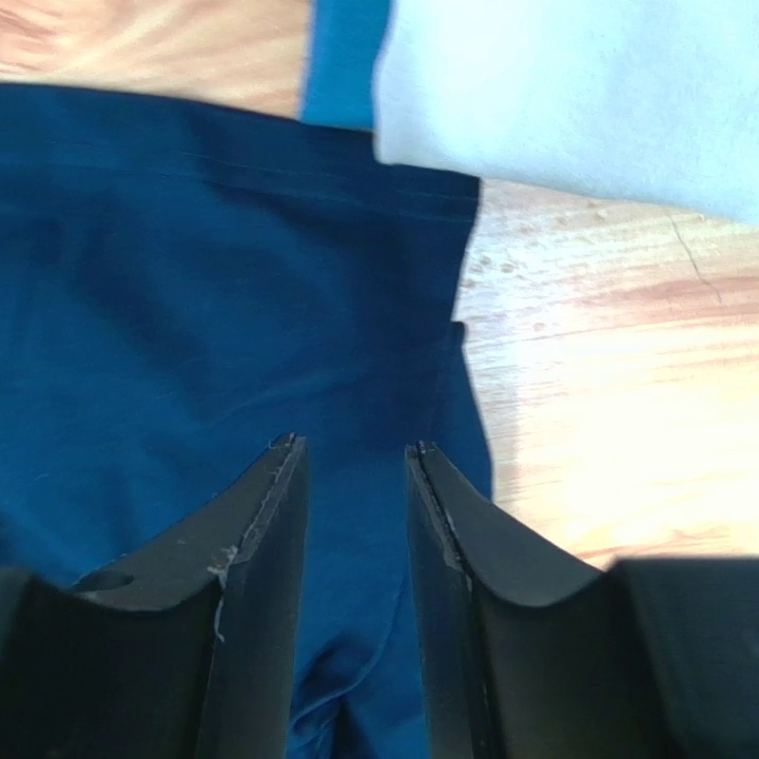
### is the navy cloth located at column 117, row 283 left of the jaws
yes

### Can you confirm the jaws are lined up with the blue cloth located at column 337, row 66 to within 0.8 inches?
no

